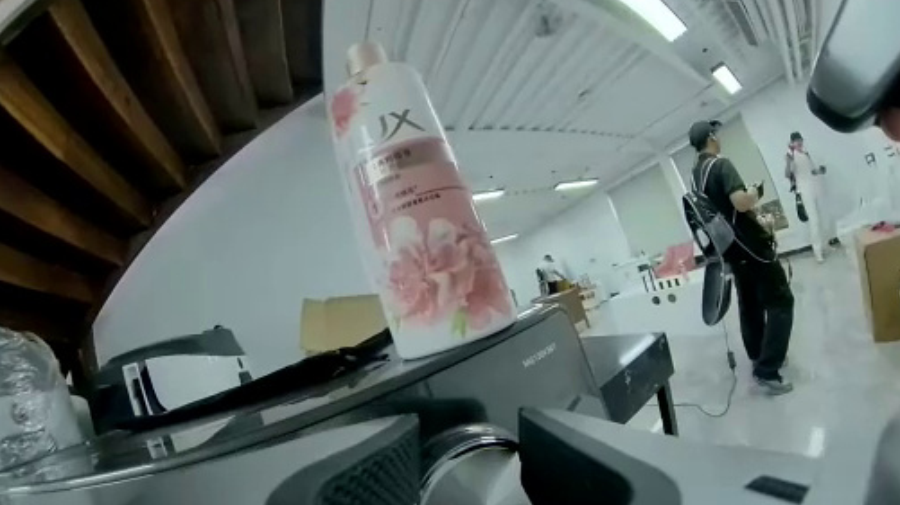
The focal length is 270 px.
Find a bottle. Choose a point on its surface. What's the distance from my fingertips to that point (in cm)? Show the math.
Where the fingertips would meet: pixel (479, 410), depth ~ 11.0 cm
Bottle: pixel (428, 252), depth ~ 13.6 cm
Ahead = object depth - fingertip depth = 13.6 - 11.0 = 2.6 cm
Right of the fingertips ~ -2.5 cm
Down from the fingertips ~ -7.1 cm
Straight-line distance = sqrt(ahead**2 + right**2 + down**2) = sqrt(2.6**2 + (-2.5)**2 + (-7.1)**2) = 8.0 cm
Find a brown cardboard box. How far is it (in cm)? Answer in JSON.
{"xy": [333, 322], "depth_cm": 85.3}
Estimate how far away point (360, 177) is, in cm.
14.6
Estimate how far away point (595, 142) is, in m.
3.690
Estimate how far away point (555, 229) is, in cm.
610.7
